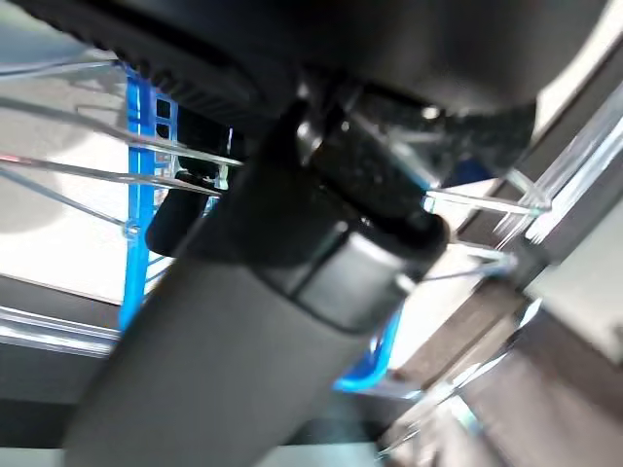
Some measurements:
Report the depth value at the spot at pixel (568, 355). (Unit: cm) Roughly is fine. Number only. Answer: 106
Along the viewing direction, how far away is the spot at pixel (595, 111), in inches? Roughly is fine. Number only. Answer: 29
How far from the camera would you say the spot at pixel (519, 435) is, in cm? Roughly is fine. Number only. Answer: 105
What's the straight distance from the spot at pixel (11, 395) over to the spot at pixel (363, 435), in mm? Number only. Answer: 1094
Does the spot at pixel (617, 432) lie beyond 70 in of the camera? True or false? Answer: False
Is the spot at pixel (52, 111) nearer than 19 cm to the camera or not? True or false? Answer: False
